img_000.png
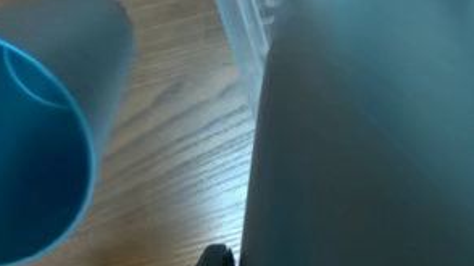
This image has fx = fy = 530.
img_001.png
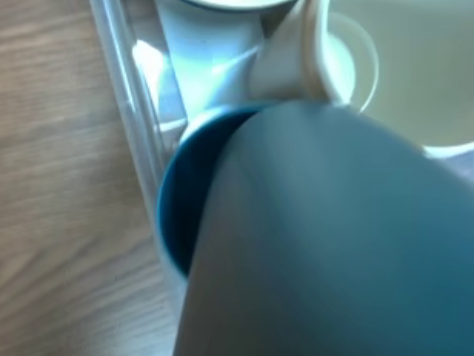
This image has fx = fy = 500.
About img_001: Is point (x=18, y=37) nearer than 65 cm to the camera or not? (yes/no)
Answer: yes
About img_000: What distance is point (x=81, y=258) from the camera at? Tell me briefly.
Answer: 39.7 cm, roughly.
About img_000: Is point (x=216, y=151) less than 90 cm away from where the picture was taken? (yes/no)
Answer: yes
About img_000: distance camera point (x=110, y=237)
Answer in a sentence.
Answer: The camera is 39.0 cm from point (x=110, y=237).
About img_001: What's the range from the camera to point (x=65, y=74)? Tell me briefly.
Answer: 36.2 cm, roughly.
